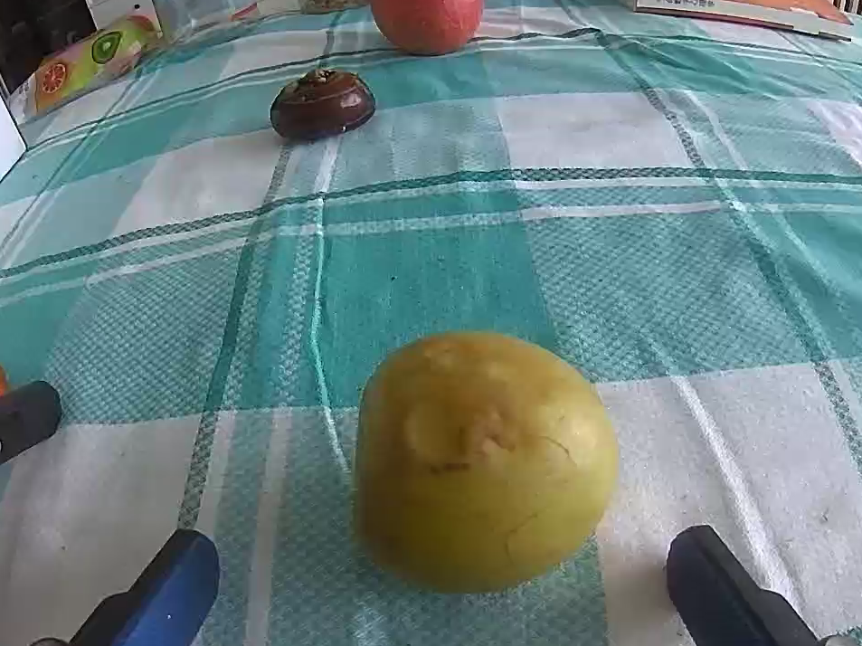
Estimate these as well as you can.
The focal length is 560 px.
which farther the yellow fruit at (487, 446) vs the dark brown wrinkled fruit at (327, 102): The dark brown wrinkled fruit.
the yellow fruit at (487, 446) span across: 4 cm.
